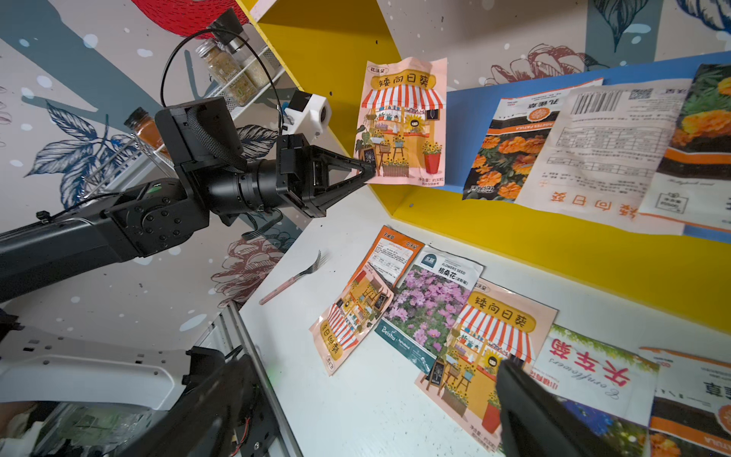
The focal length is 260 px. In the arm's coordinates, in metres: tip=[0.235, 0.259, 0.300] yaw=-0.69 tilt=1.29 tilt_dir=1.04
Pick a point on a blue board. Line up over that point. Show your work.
Blue board: at (473, 103)
Where the gripper would land: below the picture
Gap right in the picture ≈ 0.117 m
Gap up in the picture ≈ 0.388 m
Picture right, in the arm's axes = (cos(yaw), sin(yaw)) = (cos(-0.69), sin(-0.69)) = (0.771, -0.637)
Picture up, in the arm's axes = (-sin(yaw), cos(yaw)) = (0.637, 0.771)
Move = gap right × picture right + gap up × picture up = 0.117 × (0.771, -0.637) + 0.388 × (0.637, 0.771) = (0.337, 0.225) m
Goal = tip + move = (0.235, 0.259) + (0.337, 0.225) = (0.572, 0.484) m
Length of the move = √(0.337² + 0.225²) = 0.405 m
Lined up before moving (within 0.02 m)? 0.405 ≥ 0.02, so no
